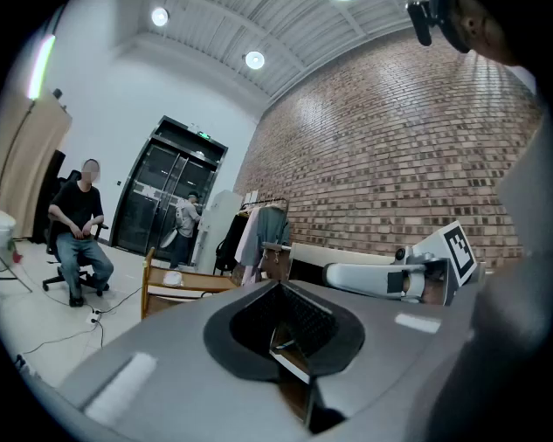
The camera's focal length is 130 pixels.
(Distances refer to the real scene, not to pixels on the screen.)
The spot at pixel 268,148 lies at a distance from the spot at pixel 286,121 of about 0.7 m.
The spot at pixel 383,119 lies at a distance from the spot at pixel 219,155 of about 3.6 m.
The spot at pixel 201,258 lies at a distance from the spot at pixel 209,120 of about 3.5 m.
In camera coordinates, the spot at pixel 286,121 has a depth of 2.3 m.
